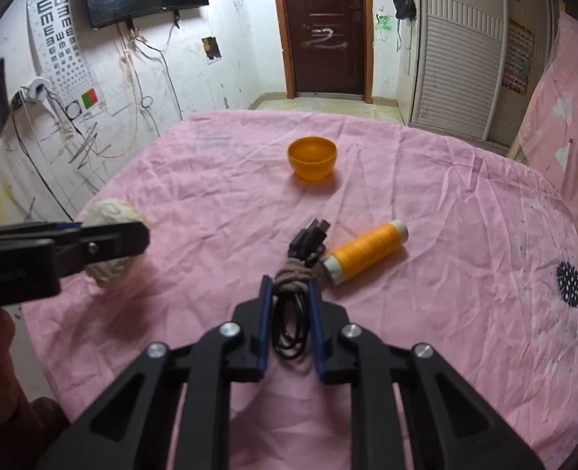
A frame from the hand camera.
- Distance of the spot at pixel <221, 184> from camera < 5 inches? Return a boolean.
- False
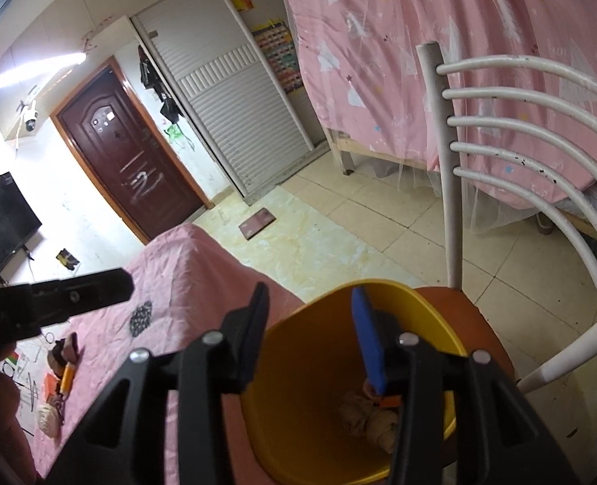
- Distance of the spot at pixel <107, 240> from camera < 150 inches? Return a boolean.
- True
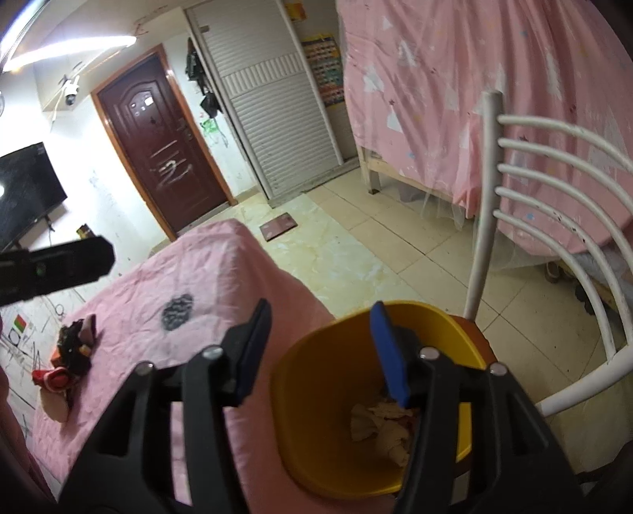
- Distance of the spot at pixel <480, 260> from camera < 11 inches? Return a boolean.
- False
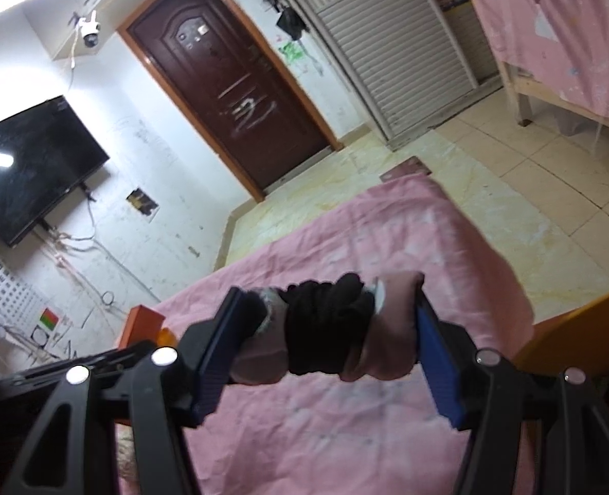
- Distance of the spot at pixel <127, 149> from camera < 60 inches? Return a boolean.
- False
